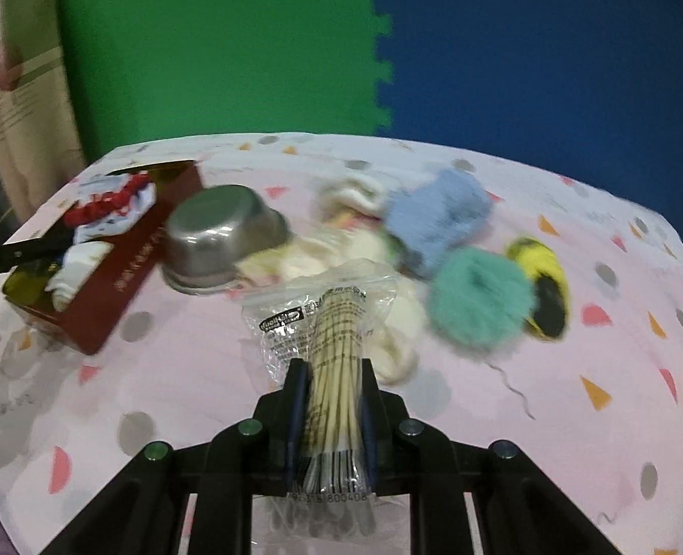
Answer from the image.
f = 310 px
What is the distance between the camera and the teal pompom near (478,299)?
Depth: 182 millimeters.

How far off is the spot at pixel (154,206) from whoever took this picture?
Close to 250 millimeters.

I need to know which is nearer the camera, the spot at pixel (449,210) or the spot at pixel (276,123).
That's the spot at pixel (449,210).

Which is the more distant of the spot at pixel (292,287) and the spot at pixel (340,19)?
The spot at pixel (340,19) is the more distant one.

